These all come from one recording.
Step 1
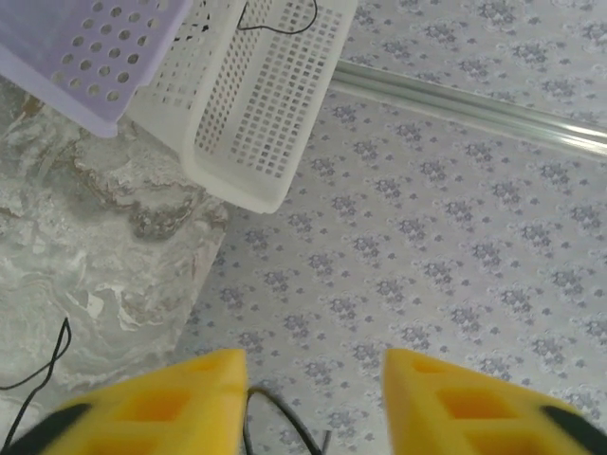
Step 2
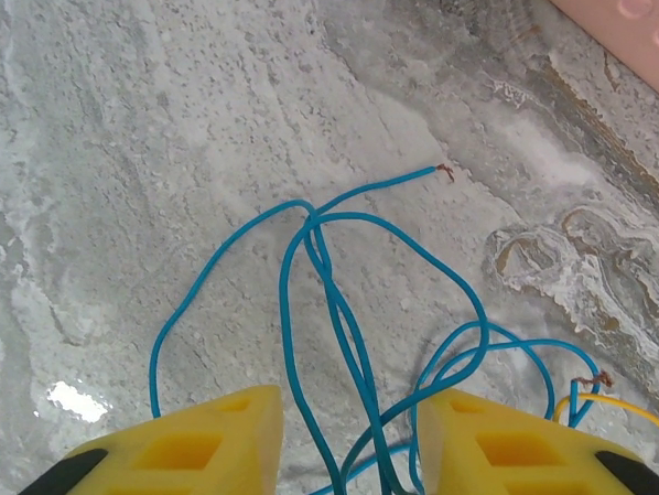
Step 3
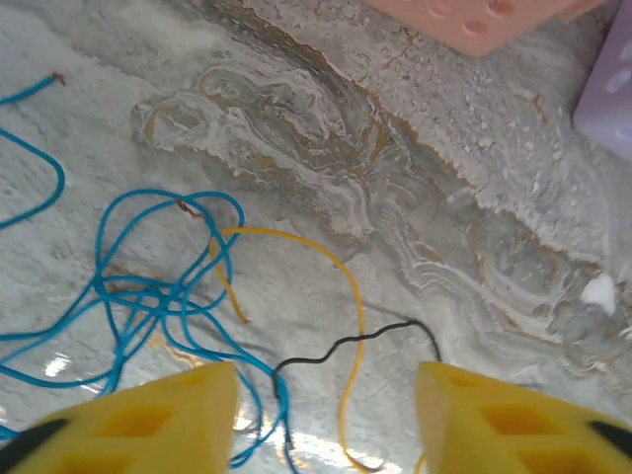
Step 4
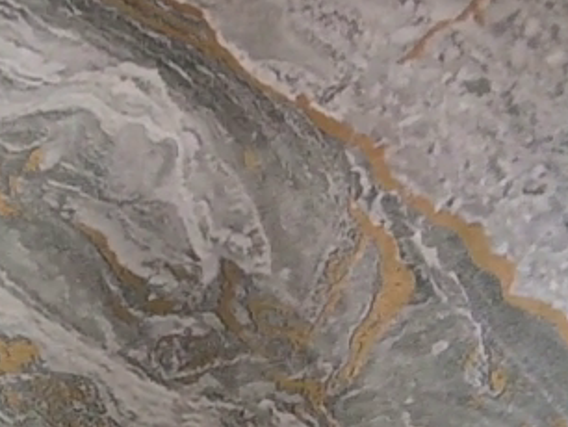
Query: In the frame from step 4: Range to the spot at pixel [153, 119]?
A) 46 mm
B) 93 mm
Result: B
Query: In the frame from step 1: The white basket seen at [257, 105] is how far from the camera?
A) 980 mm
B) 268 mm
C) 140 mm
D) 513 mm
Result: D
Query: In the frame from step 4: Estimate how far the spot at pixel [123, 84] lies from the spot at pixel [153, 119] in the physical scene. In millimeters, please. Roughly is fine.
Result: 6 mm
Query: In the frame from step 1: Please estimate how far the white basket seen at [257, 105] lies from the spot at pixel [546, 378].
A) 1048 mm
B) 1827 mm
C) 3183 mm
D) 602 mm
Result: D
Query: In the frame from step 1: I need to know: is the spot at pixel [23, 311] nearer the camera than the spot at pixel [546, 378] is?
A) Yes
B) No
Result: A
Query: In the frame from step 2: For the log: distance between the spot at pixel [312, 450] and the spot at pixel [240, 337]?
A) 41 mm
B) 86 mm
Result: A
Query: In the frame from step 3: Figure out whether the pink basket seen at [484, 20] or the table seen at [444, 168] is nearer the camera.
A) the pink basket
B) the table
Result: A
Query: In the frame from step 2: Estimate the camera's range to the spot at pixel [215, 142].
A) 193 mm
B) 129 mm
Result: B
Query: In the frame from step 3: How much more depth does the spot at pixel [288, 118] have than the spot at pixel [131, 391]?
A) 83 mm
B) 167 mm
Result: A
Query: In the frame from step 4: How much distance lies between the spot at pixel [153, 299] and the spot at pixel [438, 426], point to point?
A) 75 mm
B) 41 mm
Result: B
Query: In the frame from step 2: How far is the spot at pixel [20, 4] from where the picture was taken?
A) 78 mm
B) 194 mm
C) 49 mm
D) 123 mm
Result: D
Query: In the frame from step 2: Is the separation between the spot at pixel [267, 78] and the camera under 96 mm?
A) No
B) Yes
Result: A
